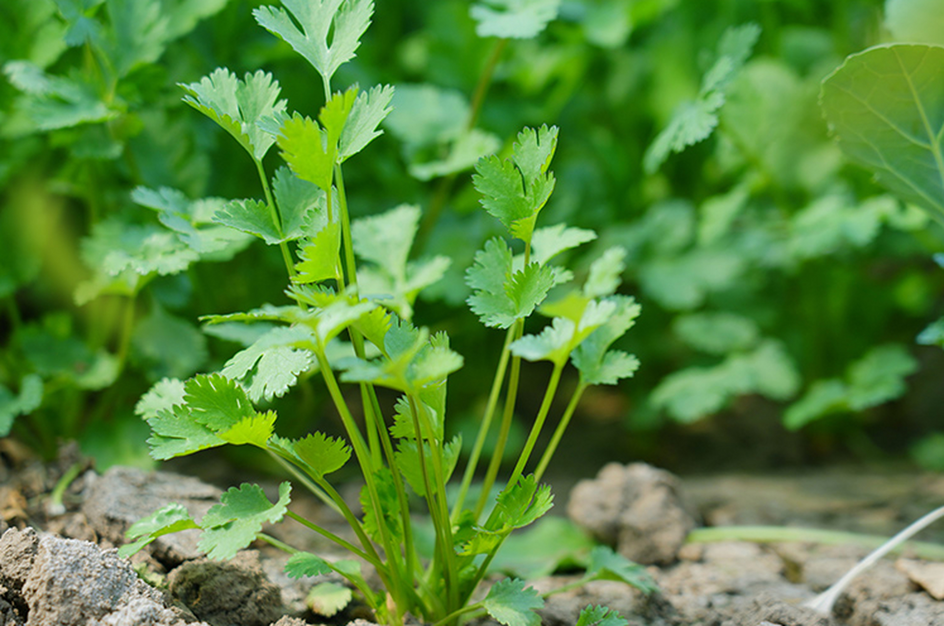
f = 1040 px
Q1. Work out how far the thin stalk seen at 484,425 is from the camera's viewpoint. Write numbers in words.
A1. Three hundred thirty-five millimetres.

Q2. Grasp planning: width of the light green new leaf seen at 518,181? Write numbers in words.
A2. Twenty-nine millimetres.

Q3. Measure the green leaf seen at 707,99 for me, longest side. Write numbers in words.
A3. Sixty-three millimetres.

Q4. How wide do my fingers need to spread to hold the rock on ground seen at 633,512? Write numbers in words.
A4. Thirty-three millimetres.

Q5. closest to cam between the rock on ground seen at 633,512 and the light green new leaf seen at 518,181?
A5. The light green new leaf.

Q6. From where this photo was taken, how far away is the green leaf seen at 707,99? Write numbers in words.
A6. Three hundred fifty-eight millimetres.

